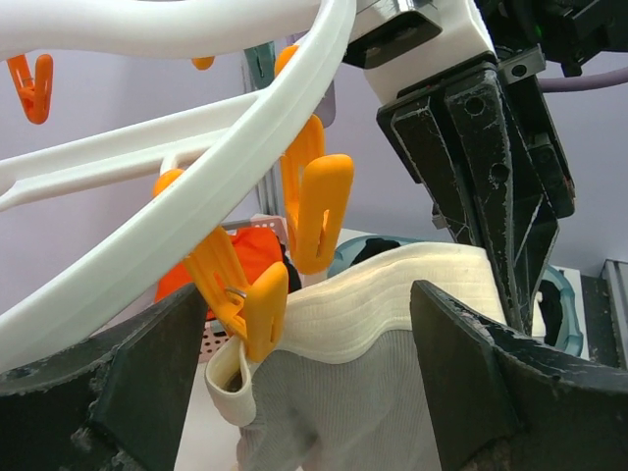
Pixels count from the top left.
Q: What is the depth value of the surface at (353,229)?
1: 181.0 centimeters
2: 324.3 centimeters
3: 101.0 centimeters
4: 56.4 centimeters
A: 3
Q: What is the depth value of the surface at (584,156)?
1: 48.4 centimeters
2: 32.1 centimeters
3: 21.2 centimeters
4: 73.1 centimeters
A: 4
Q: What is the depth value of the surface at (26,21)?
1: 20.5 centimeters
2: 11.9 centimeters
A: 2
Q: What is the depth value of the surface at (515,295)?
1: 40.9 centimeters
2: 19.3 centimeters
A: 2
